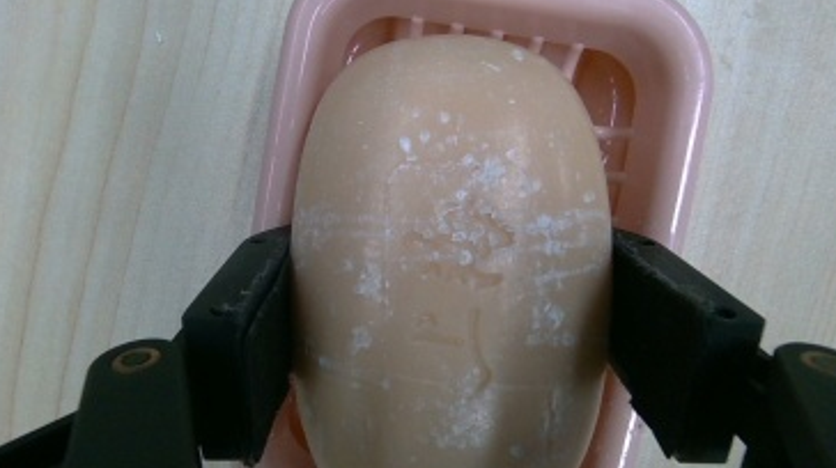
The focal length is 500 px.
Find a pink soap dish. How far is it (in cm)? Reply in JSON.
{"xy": [674, 81], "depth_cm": 9.4}
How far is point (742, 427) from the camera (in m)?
0.068
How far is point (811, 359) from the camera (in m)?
0.065
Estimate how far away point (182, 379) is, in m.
0.062
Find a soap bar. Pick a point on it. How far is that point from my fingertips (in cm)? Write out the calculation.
Where the fingertips would meet: pixel (444, 262), depth ≈ 11.4 cm
Soap bar: pixel (451, 264), depth ≈ 7.3 cm
Ahead = object depth - fingertip depth = 7.3 - 11.4 = -4.1 cm
Right of the fingertips ≈ -0.2 cm
Down from the fingertips ≈ -0.2 cm
Total distance = √(ahead² + right² + down²) = √((-4.1)² + (-0.2)² + (-0.2)²) = 4.1 cm
